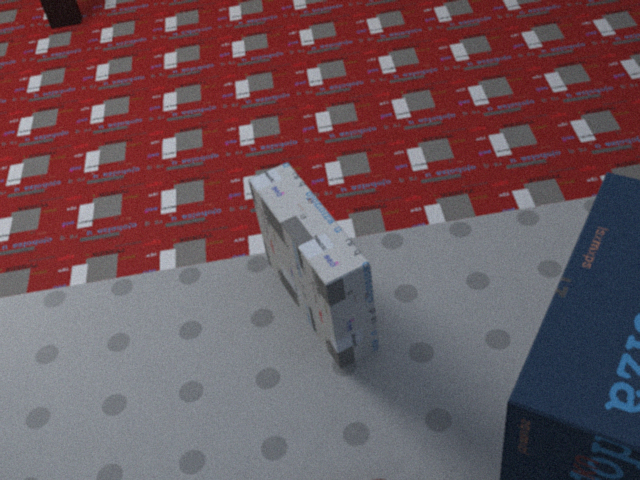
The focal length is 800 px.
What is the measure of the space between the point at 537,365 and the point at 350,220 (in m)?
1.549

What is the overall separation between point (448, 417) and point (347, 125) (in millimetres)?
1638

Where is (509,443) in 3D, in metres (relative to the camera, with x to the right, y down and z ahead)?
(0.055, 0.060, 0.234)

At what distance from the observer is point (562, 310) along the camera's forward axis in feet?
0.779

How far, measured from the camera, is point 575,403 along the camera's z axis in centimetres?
21.6

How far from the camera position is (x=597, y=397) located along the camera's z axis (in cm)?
21.6

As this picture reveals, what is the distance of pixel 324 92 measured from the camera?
2.105m

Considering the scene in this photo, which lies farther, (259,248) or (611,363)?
(259,248)

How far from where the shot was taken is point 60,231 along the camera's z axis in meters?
1.858

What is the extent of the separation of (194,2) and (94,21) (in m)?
0.317

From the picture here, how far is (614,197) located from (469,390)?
0.580 ft

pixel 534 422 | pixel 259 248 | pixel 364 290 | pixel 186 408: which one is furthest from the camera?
pixel 259 248

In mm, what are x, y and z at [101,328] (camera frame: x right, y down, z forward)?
(-129, 52, 473)

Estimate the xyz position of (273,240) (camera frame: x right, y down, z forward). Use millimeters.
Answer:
(-26, 0, 449)

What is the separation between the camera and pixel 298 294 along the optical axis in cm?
45.0

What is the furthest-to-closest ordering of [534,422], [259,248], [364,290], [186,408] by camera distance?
[259,248] → [186,408] → [364,290] → [534,422]

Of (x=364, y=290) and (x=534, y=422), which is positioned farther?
(x=364, y=290)

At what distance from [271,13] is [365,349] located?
2113 mm

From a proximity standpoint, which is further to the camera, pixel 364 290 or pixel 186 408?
pixel 186 408

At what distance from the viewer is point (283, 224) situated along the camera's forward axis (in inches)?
16.22

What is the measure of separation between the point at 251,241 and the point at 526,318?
1348 mm

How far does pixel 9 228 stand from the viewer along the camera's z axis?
1.886 metres

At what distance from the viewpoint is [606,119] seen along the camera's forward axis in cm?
190.1
